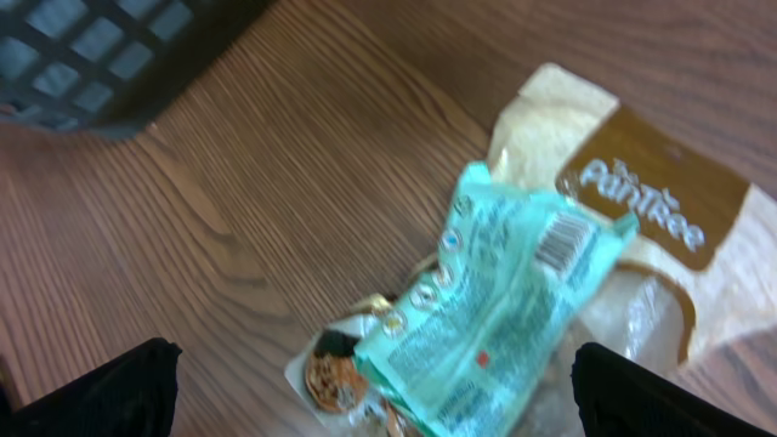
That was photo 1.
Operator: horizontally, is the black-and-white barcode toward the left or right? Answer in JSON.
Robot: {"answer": "right"}
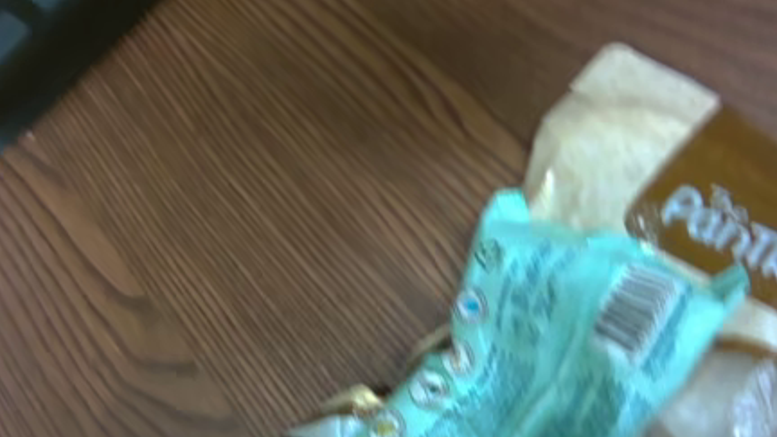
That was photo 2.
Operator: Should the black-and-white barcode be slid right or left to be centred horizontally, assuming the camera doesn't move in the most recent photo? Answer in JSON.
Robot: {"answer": "left"}
